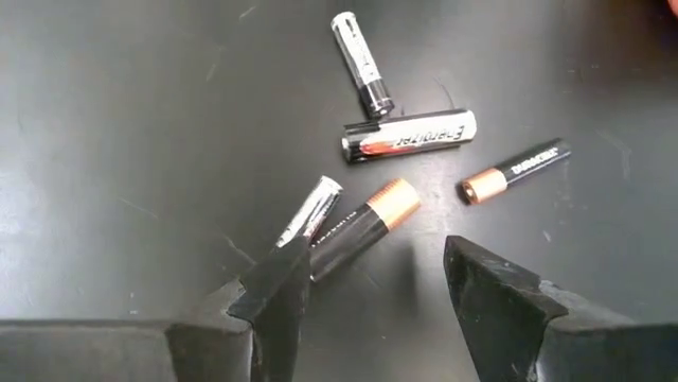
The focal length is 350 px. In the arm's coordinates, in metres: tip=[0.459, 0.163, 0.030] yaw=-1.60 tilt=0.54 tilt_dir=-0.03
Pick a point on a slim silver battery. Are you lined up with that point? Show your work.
Slim silver battery: at (308, 210)
Where the gripper would land: (369, 251)
Gap right in the picture ≈ -0.023 m
Gap up in the picture ≈ 0.015 m
Picture right, in the arm's axes = (cos(yaw), sin(yaw)) = (cos(-1.60), sin(-1.60)) = (-0.029, -1.000)
Picture up, in the arm's axes = (-sin(yaw), cos(yaw)) = (1.000, -0.029)
Move = gap right * picture right + gap up * picture up = -0.023 * (-0.029, -1.000) + 0.015 * (1.000, -0.029) = (0.016, 0.023) m
Goal = tip + move = (0.459, 0.163) + (0.016, 0.023) = (0.475, 0.186) m
Distance to move = sqrt(0.016^2 + 0.023^2) = 0.028 m
Lined up (within 0.02 m)? 0.028 >= 0.02, so no
